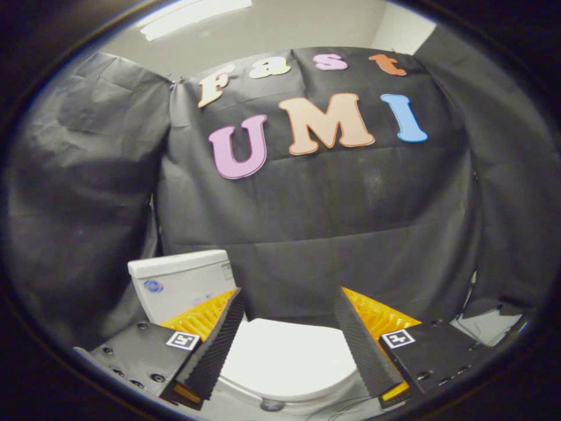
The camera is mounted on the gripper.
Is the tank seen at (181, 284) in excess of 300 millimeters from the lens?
Yes.
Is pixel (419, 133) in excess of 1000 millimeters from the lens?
No.
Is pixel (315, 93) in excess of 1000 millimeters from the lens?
No.
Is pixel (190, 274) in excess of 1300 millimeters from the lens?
No.
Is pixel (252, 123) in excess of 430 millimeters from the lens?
Yes.
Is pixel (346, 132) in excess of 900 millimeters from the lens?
No.
